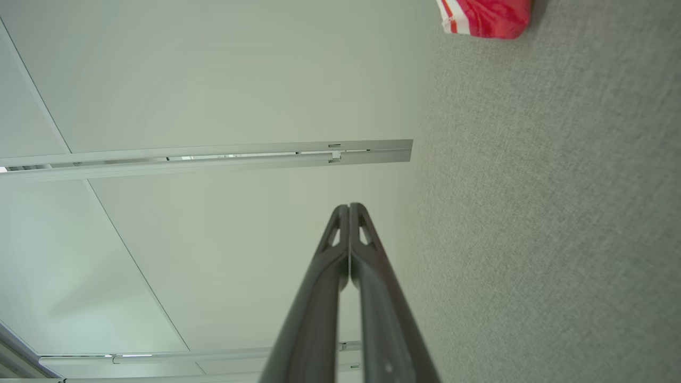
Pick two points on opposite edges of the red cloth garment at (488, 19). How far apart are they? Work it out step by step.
Physical size ≈ 5.3 cm
Endpoints: (442, 19), (529, 19)
Size in the image = 529 − 442 = 87 px
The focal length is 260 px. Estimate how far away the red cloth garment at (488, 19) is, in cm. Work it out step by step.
Distance = focal length × physical size ÷ size in the image = 260 × 5.3 ÷ 87 = 15.8 cm
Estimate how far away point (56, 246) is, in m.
0.794
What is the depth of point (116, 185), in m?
0.712
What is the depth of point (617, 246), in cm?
11.8
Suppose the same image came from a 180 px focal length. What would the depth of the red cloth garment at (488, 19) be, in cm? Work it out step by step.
Distance = focal length × physical size ÷ size in the image = 180 × 5.3 ÷ 87 = 11.0 cm
